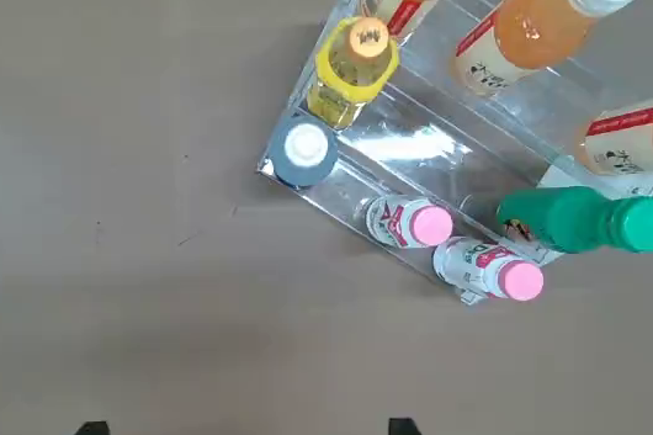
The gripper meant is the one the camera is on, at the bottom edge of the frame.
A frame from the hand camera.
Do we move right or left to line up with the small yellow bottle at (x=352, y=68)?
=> Confirmed: right.
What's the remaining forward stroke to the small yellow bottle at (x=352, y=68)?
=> That'd be 0.232 meters.
